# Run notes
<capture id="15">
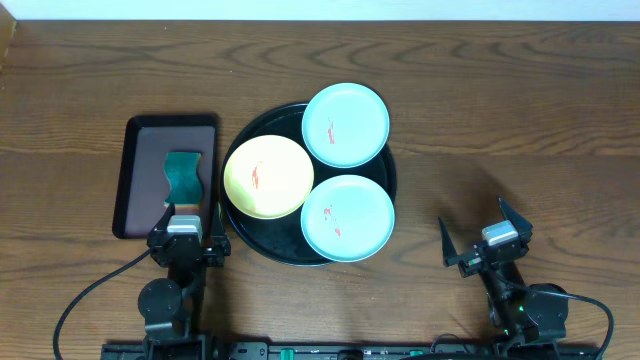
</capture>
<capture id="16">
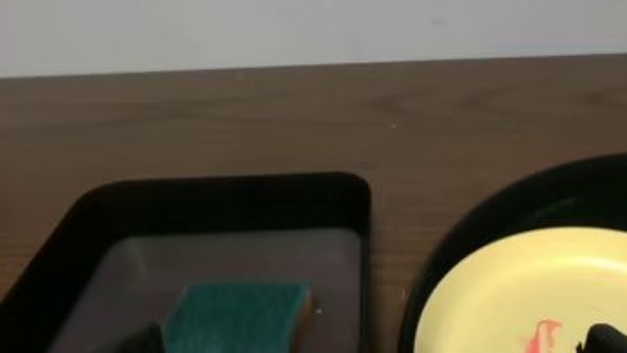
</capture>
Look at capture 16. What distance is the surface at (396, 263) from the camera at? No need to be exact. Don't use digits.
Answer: three hundred forty-eight millimetres
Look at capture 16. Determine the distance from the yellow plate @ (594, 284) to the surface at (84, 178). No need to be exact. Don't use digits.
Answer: three hundred eighty-eight millimetres
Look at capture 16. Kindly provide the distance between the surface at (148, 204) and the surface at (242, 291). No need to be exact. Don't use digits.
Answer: one hundred sixteen millimetres
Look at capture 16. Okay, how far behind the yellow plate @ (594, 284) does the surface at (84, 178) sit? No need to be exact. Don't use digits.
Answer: one hundred seventy-six millimetres
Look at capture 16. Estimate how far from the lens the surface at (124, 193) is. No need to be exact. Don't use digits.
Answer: three hundred eighty-one millimetres
